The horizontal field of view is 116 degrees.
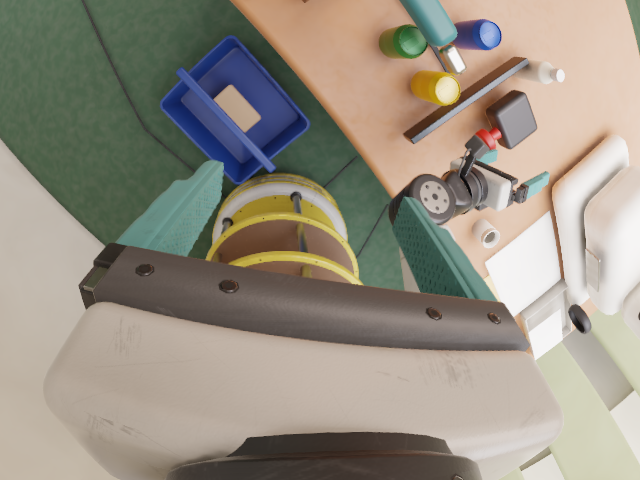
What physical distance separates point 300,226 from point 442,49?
2.307 ft

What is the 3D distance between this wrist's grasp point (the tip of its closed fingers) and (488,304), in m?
0.123

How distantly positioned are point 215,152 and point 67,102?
32.22 inches

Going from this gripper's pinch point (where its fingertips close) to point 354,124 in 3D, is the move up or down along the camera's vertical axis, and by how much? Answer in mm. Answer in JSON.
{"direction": "up", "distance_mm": 198}

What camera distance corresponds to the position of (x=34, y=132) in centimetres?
105.0

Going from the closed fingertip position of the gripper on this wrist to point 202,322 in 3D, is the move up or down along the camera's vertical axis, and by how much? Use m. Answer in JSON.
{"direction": "down", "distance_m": 0.042}

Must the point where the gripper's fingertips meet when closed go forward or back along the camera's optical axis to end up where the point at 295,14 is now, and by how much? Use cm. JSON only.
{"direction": "forward", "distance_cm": 27.2}

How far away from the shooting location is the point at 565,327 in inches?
43.19

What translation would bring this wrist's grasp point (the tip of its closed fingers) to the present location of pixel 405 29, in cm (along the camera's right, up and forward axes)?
(13.7, 30.1, 21.7)

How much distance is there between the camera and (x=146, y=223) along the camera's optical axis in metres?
0.100

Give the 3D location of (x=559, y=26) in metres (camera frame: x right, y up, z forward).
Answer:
(0.573, 0.511, 0.473)

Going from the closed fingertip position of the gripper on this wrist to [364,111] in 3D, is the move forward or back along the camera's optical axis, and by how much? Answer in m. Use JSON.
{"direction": "forward", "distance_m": 0.383}

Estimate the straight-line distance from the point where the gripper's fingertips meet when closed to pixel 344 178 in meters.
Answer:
1.274

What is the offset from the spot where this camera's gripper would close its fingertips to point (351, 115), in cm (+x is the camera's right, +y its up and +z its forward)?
(6.5, 21.3, 38.5)

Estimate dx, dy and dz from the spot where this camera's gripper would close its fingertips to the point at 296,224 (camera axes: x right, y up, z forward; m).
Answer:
(-0.072, 0.025, 0.836)

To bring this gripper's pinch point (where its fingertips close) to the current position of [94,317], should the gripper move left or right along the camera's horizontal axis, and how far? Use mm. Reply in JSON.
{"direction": "left", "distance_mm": 39}

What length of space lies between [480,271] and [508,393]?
0.888 metres

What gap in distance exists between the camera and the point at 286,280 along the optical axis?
75 mm

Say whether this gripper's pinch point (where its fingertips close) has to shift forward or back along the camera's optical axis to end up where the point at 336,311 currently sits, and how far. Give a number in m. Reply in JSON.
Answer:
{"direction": "back", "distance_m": 0.115}

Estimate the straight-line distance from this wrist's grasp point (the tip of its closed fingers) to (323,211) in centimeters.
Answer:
109.8
